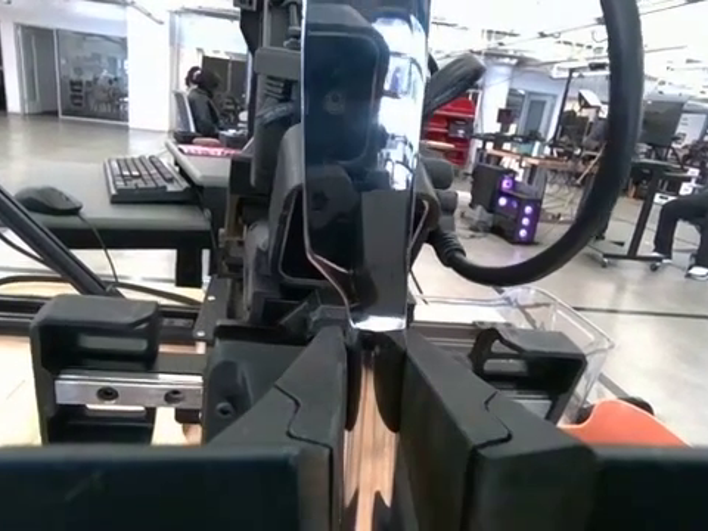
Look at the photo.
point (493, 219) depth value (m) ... 5.19
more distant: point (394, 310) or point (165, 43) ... point (165, 43)
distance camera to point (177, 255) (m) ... 0.91
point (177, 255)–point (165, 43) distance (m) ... 4.77
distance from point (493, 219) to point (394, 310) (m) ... 5.32
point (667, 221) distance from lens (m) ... 4.57
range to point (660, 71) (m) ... 5.11
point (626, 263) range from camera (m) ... 4.79
